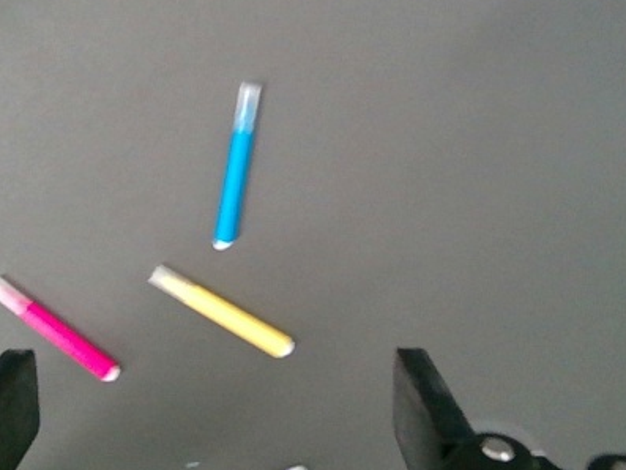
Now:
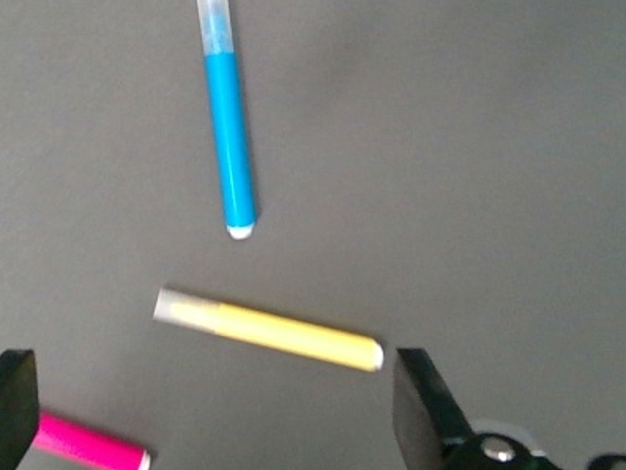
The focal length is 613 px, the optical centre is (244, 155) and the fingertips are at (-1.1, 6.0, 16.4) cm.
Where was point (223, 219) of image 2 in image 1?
[211, 234]
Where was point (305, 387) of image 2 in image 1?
[233, 354]
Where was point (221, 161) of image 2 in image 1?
[222, 197]
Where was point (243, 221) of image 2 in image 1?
[226, 238]
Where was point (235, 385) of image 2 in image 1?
[189, 340]
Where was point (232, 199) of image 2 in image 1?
[221, 223]
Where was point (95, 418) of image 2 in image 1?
[88, 332]
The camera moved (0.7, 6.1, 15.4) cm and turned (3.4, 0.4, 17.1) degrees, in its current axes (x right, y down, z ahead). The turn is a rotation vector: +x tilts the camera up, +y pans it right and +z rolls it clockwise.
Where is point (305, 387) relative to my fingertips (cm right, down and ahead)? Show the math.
Same point in image 1: (233, 354)
Lens distortion: small, but the shift is too small to rely on once the turn is undone
Estimated depth ≈ 36.1 cm
Right of the camera = (x - centre x) × depth / focal length = (305 - 244) × 36.1 / 613 = 3.6 cm
Down from the camera = (y - centre y) × depth / focal length = (387 - 155) × 36.1 / 613 = 13.7 cm
Offset = (right, down, depth) - fingertips = (3.6, 13.7, 36.1) - (-1.1, 6.0, 16.4) = (4.7, 7.7, 19.7) cm
Between the fingers? no
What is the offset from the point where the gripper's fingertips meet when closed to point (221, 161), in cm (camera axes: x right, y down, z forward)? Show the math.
Same point in image 1: (222, 197)
Lens distortion: small
With the camera's turn undone = (222, 197) rotated by (-3.4, -0.4, -17.1) degrees = (236, 239)
Parallax in y = 239 - 161 = 78 px
Pixels from centre = 239 - 155 = 84 px
Depth = (focal length × move down - pixels from centre × move ahead) / parallax = (613 × 6.1 - 84 × 15.4) / 78 = (3739.3 - 1293.6) / 78 = 2445.7 / 78 = 31.4 cm
Right of the camera = (x - centre x) × depth / focal length = (221 - 244) × 31.4 / 613 = -1.2 cm
Down from the camera = (y - centre y) × depth / focal length = (161 - 155) × 31.4 / 613 = 0.3 cm
Offset = (right, down, depth) - fingertips = (-1.2, 0.3, 31.4) - (-1.1, 6.0, 16.4) = (-0.1, -5.7, 15.0) cm
Between the fingers? no
